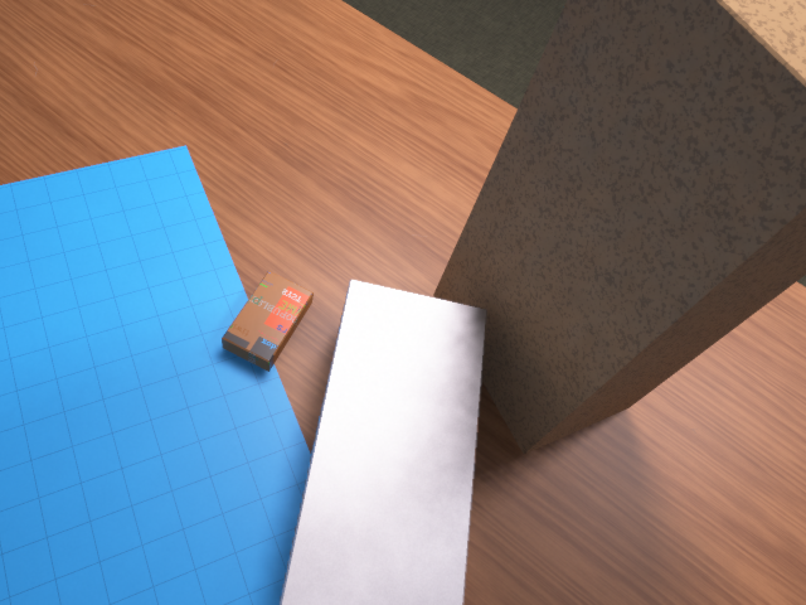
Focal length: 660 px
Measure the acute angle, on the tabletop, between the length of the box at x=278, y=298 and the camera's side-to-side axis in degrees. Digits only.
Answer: 66
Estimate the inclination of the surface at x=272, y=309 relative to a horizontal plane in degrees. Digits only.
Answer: 0
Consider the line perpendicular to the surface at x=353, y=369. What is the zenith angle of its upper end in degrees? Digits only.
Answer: 0
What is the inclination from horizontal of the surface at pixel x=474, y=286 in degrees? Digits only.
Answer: 90
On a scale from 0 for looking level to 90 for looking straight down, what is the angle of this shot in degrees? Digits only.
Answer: 57
